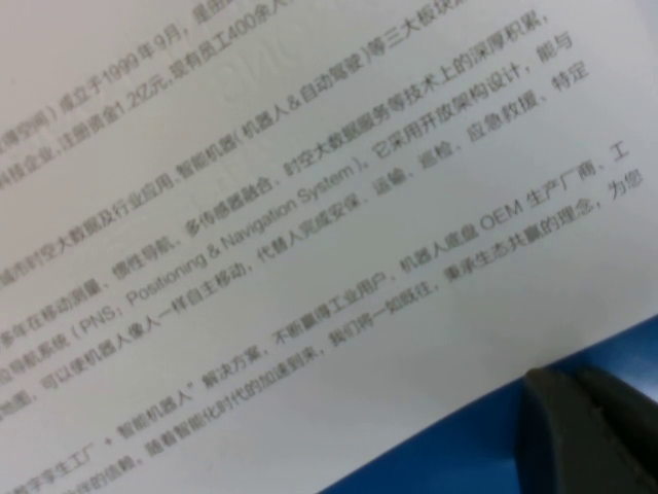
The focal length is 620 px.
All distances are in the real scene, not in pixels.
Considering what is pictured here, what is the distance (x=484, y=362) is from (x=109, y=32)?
0.284ft

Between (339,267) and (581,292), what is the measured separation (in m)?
0.04

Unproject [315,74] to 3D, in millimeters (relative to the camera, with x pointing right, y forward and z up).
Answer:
(-2, 105, 31)

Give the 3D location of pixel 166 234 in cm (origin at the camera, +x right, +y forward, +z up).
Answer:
(-2.8, 10.9, 0.4)

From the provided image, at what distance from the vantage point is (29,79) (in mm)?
109

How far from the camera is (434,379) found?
110 mm

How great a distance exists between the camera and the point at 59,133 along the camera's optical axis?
0.358 ft

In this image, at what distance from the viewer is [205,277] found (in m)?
0.11

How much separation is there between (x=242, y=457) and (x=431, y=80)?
2.91 inches

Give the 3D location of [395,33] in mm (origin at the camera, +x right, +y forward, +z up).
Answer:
(12, 104, 37)

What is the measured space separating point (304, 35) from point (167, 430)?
0.07m

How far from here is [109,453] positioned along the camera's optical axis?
0.372ft

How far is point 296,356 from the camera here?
0.11 metres

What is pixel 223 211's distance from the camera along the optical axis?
108mm

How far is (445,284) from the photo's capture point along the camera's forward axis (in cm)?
10.8

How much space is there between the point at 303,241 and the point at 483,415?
0.146ft

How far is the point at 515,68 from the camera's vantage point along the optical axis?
10.4cm

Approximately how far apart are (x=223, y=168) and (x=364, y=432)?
0.05 m
